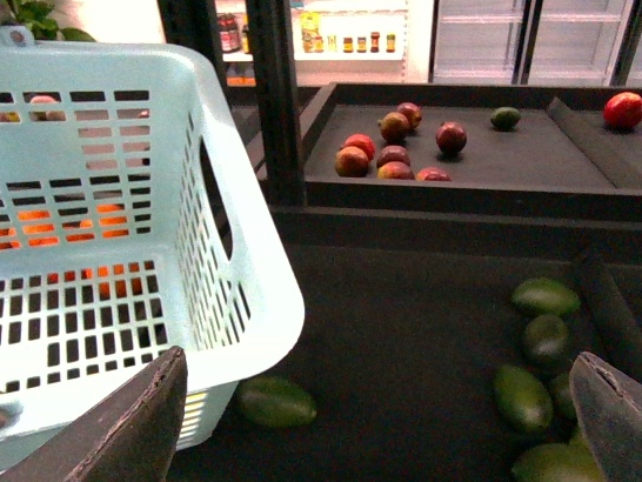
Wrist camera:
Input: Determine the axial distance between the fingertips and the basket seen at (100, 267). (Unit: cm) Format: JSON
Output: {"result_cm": 30.0}
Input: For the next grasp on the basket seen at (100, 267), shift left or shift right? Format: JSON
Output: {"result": "left"}
